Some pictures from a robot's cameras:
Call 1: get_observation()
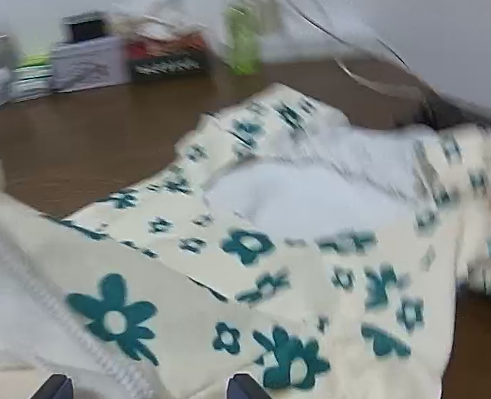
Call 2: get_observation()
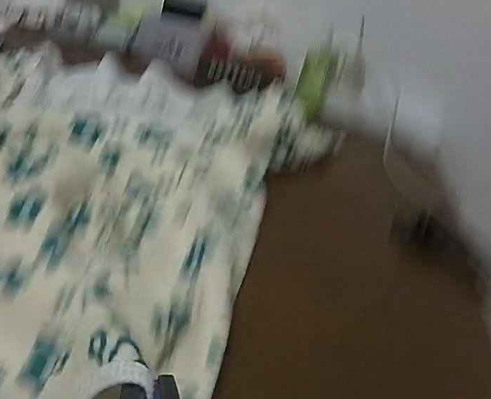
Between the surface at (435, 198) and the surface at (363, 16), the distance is 30.0 cm.
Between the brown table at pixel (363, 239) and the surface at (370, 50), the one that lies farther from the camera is the surface at (370, 50).
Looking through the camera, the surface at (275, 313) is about 29.4 cm away.
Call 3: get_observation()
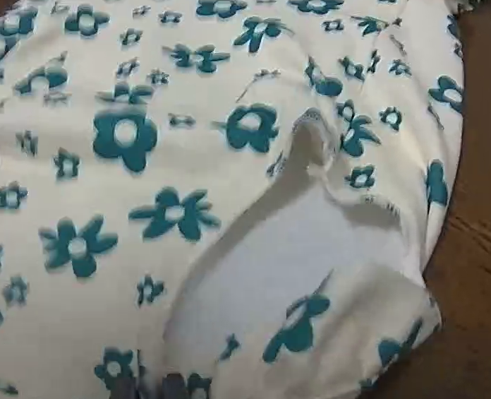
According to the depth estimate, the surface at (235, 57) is 27.8 cm from the camera.
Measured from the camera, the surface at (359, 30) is 29.4 cm away.
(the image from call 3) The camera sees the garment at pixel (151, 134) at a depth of 23.7 cm.
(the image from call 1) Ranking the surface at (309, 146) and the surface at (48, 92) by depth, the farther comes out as the surface at (48, 92).
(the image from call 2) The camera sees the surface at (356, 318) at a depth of 31.0 cm.
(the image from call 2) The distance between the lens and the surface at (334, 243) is 37.7 cm.
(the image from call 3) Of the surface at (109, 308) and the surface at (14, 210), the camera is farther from the surface at (14, 210).
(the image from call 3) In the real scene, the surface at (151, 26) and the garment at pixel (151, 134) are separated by 10.2 cm, point to point.
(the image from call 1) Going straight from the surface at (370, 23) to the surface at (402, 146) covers 42.8 cm.
